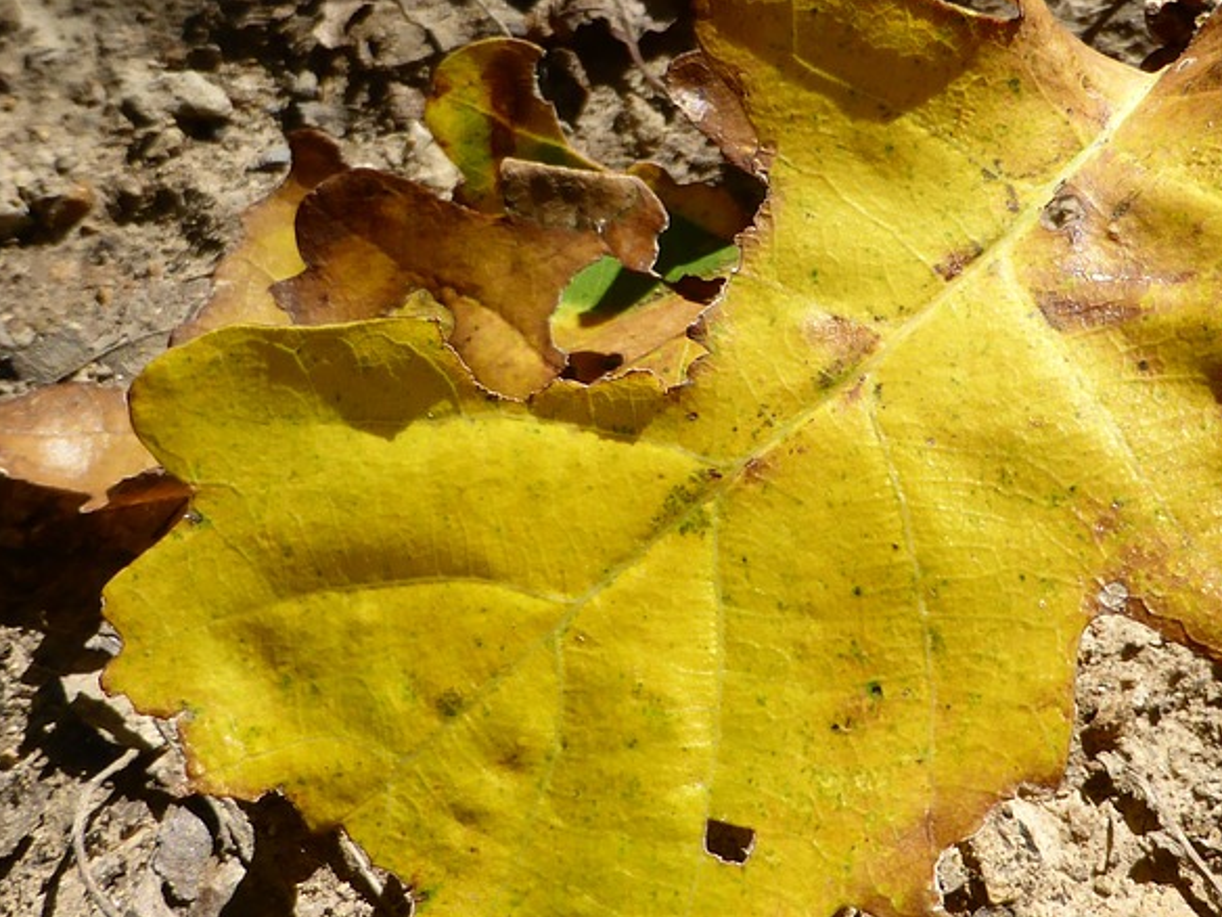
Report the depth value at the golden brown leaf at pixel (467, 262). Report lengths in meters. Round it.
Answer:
around 0.12 meters
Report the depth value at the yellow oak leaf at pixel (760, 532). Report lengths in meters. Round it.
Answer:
around 0.10 meters
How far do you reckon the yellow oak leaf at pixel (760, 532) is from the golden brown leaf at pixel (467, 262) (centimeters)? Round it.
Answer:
around 3 centimeters
